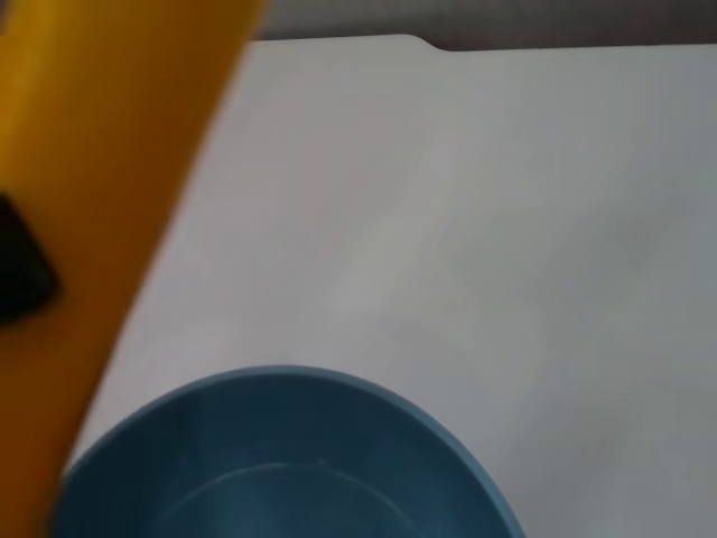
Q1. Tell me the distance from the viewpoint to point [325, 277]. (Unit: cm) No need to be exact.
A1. around 44 centimetres

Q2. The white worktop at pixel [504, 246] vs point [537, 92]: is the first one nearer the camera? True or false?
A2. true

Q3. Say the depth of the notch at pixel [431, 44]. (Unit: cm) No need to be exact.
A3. around 59 centimetres

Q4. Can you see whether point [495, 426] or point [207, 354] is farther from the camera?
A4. point [207, 354]

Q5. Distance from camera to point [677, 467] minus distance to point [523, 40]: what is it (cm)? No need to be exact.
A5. around -25 centimetres

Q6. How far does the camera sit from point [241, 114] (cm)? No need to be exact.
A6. around 60 centimetres

